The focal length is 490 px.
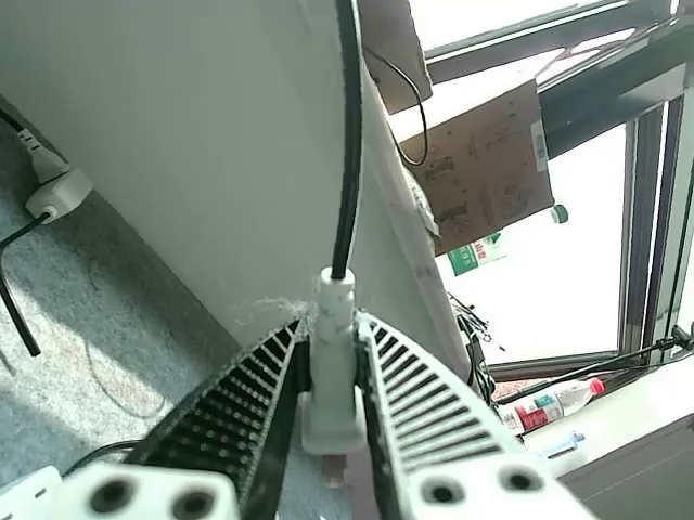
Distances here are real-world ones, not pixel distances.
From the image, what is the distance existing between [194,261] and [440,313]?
311 mm

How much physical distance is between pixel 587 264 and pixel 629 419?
0.435 m

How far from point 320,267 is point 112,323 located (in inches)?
9.67

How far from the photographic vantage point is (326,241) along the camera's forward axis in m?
0.541

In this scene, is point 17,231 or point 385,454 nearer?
point 385,454

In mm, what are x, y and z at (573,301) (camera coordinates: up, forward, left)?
(-109, 1264, -581)

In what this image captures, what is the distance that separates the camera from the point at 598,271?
1.188m

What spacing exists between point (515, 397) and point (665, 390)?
54.2cm

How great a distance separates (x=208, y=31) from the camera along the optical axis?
0.381 meters

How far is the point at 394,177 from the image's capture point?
1.570 ft

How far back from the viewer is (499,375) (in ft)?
4.759

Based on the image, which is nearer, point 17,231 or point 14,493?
point 14,493

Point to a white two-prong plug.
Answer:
[329, 403]

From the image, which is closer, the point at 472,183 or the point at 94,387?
the point at 94,387

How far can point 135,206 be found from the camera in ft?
1.519

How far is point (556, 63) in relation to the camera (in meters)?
0.719

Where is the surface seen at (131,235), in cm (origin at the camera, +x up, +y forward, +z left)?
(2.3, 47.0, 20.6)

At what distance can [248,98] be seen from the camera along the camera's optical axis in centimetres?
42.1
